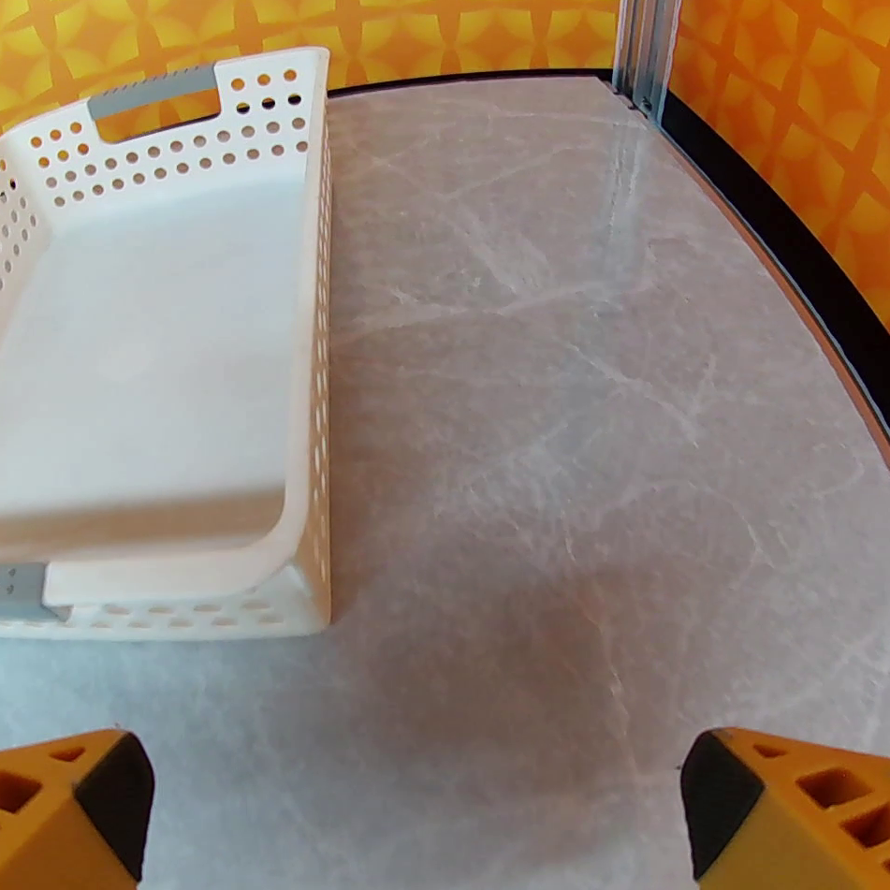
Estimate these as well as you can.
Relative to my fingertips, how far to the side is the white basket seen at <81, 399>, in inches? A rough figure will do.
6 in left
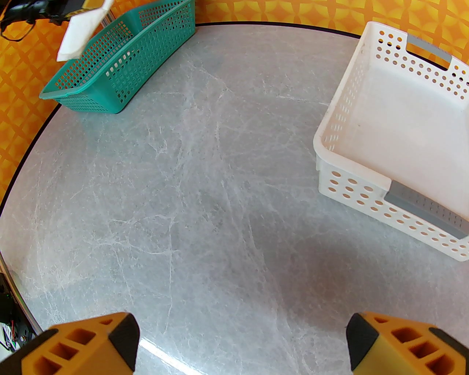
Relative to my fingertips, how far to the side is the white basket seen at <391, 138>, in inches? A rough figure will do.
7 in right
